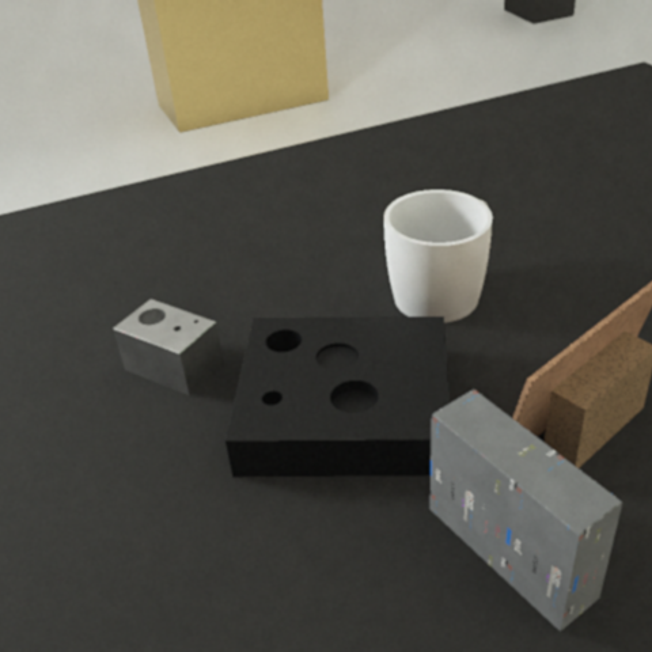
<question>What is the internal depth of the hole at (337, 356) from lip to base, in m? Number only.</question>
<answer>0.004</answer>
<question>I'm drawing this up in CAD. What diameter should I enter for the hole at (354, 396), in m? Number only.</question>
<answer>0.038</answer>
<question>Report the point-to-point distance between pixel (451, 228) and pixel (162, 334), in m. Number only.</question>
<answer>0.298</answer>
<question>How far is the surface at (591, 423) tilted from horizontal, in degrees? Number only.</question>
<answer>90</answer>
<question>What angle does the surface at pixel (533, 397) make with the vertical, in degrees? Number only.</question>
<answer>11</answer>
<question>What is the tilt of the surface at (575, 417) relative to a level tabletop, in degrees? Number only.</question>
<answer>90</answer>
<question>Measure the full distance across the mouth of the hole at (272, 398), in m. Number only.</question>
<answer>0.017</answer>
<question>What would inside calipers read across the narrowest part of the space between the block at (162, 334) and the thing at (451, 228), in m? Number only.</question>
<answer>0.170</answer>
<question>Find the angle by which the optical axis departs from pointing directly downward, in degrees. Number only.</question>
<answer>52</answer>
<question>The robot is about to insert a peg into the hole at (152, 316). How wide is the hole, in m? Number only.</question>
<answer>0.024</answer>
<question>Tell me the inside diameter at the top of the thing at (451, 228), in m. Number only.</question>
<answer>0.092</answer>
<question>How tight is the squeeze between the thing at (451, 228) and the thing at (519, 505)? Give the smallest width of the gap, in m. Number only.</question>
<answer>0.192</answer>
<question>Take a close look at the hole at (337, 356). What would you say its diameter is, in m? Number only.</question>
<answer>0.036</answer>
